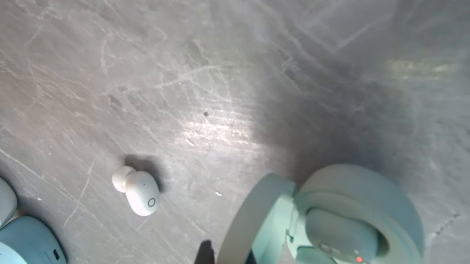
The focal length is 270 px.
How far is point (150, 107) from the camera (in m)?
0.13
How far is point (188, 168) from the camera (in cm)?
13.7
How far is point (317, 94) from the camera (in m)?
0.10
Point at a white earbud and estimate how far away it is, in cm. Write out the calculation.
Location: (132, 182)
Opposite edges: (121, 166), (155, 210)
Size in pixels = √((155 - 121)² + (210 - 166)²) = 56 px
Real size ≈ 2.7 cm
Distance from the camera = focal length · real size / size in pixels = 270 · 2.7 / 56 = 13.0 cm
